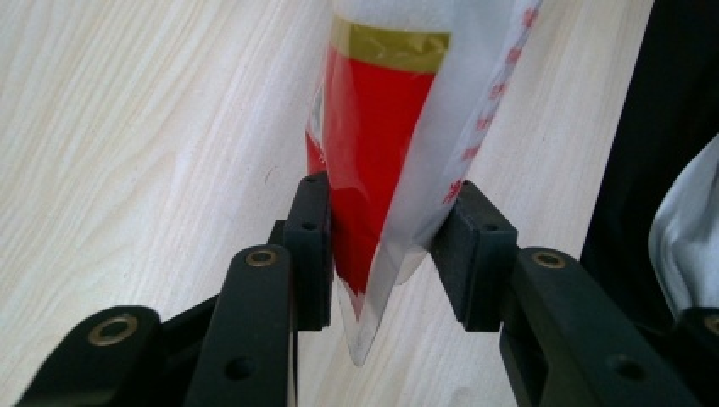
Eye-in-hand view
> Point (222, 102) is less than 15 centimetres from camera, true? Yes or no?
no
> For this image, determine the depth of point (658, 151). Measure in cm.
Maybe 29.4 centimetres.
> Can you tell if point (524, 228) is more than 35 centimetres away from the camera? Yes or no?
no
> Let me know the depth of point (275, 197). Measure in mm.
Estimated at 209 millimetres.
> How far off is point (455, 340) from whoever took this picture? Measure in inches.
I'd say 7.6 inches.
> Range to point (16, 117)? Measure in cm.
21.9 centimetres or so.
